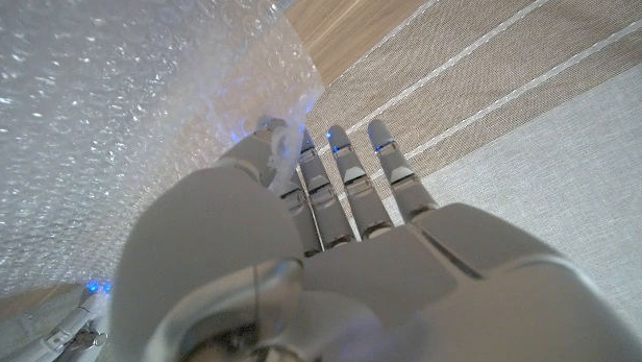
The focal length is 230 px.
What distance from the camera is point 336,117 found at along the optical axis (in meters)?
0.525

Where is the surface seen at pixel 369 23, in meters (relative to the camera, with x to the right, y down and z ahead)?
(0.078, -0.234, 0.383)

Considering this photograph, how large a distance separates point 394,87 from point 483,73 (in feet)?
0.515

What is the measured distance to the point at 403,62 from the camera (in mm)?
473

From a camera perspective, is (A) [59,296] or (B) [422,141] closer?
(B) [422,141]

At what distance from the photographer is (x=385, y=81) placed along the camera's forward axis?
0.488 m

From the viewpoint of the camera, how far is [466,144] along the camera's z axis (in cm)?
46.6

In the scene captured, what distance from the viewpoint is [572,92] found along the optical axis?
16.19 inches

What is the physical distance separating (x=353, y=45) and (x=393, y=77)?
4.58 inches

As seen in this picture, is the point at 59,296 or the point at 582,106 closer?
the point at 582,106

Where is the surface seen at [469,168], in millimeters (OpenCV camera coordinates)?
(297, -22, 471)

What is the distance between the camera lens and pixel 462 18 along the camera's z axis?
17.15 inches

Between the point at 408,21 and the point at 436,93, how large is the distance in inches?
5.42

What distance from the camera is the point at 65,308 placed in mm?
661

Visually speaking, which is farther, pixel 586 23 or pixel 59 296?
pixel 59 296

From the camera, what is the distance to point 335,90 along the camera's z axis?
51.7 cm

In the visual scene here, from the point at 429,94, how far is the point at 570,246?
37.5 cm

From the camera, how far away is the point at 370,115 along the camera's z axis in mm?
505

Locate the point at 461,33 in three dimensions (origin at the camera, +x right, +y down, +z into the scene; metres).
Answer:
(0.260, -0.250, 0.440)

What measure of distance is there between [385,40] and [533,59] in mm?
259

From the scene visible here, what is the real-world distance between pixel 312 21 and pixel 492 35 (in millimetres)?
353
